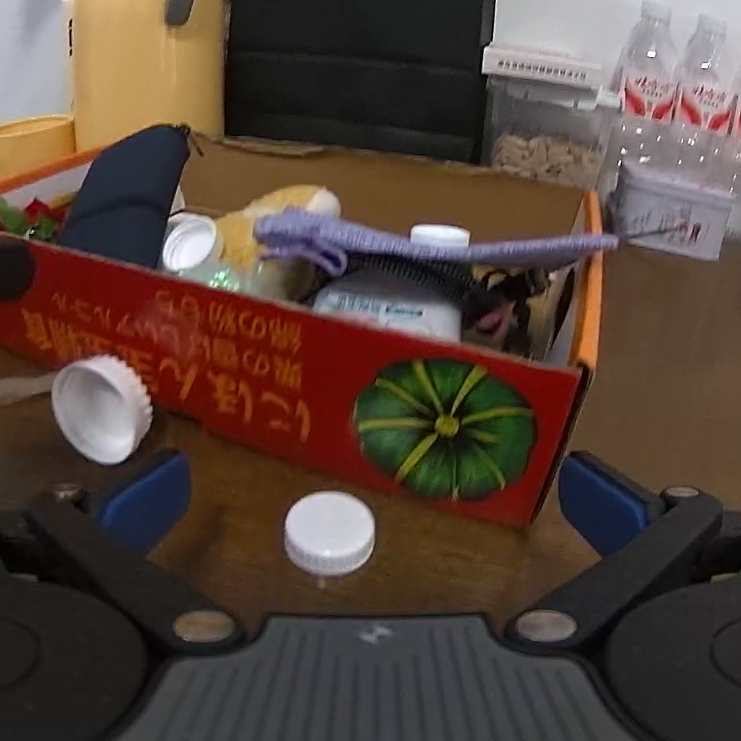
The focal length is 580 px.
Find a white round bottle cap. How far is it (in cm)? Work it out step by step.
Position in the image: (330, 528)
Opposite edges: (284, 534), (375, 534)
Span in the image = 375 - 284 = 91 px
Actual span ≈ 2.9 cm
Depth = focal length · actual span / span in the image = 580 · 2.9 / 91 = 18.5 cm
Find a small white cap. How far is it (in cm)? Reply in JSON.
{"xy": [100, 401], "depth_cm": 20.7}
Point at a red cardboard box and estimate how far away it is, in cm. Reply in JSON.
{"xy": [456, 426], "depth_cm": 17.8}
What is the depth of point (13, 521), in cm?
7.7
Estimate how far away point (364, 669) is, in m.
0.05
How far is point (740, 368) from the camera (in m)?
0.30
